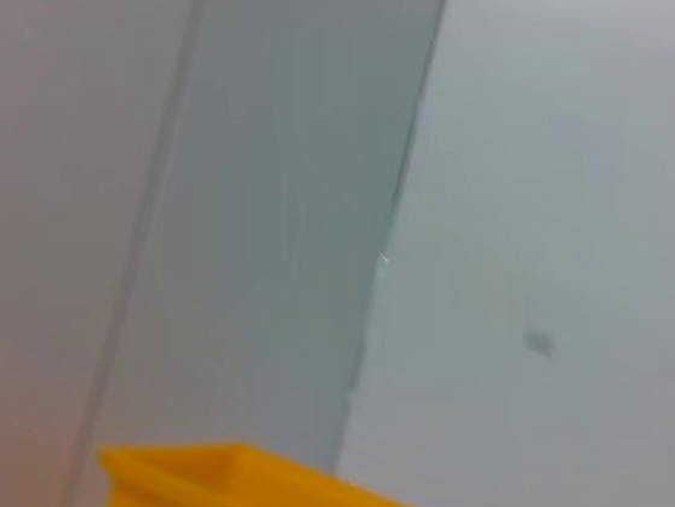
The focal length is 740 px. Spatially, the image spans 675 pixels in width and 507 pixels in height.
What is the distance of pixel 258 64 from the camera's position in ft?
2.050

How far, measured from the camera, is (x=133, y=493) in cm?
42.5

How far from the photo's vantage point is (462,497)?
845 millimetres

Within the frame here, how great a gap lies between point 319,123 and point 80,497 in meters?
0.392

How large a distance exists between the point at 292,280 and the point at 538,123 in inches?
15.10

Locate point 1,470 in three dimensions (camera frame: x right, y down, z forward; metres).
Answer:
(-0.210, 0.135, 0.468)

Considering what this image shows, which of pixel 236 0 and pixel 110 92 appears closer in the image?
pixel 110 92

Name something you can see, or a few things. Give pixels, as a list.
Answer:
- trash can (226, 489)

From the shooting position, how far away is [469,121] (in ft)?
3.011

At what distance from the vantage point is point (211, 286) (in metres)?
0.614

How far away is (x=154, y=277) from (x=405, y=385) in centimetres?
41.9

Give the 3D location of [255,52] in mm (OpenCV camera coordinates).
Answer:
(-69, -168, 617)

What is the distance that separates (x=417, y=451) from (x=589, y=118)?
0.444 m

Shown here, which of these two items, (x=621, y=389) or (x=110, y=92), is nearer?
(x=110, y=92)

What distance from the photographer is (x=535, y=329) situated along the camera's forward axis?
0.856 metres

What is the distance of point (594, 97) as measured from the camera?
883mm

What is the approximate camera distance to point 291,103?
674 millimetres
